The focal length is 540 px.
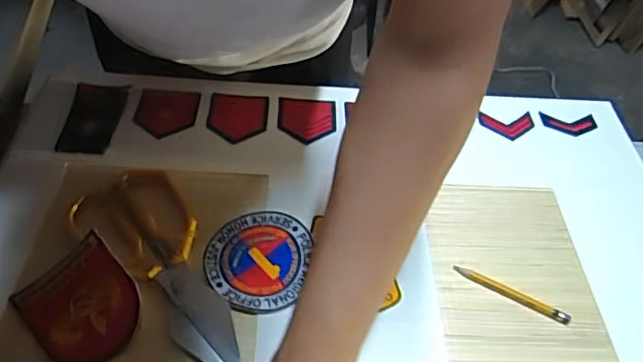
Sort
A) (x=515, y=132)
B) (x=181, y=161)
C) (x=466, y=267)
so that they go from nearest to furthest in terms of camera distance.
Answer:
(x=466, y=267), (x=181, y=161), (x=515, y=132)

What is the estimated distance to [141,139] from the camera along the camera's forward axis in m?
0.55

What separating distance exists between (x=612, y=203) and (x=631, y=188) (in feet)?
0.09

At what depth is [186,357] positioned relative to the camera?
416mm

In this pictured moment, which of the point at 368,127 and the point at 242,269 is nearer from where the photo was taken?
the point at 368,127

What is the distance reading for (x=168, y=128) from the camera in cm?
56.7

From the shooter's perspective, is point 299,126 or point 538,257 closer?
point 538,257

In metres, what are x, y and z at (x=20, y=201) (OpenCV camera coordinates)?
(-0.274, 0.018, 0.489)

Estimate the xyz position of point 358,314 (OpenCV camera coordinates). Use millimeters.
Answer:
(24, 87, 361)

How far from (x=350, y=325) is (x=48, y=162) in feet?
1.13

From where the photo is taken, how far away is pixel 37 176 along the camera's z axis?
508 millimetres

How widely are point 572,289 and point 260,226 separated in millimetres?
285

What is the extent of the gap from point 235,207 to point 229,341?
131 mm

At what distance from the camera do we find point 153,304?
0.43 metres

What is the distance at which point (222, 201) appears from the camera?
1.682ft

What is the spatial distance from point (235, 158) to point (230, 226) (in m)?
0.09

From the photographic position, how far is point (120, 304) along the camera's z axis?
16.91 inches

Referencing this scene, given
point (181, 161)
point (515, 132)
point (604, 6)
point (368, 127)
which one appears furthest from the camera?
point (604, 6)

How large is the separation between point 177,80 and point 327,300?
36.3 centimetres

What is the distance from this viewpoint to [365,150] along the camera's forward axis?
350 mm

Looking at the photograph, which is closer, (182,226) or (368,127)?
(368,127)

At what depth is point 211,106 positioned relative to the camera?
23.30 inches

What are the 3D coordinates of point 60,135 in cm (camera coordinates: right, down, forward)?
(-26.7, -4.7, 54.4)
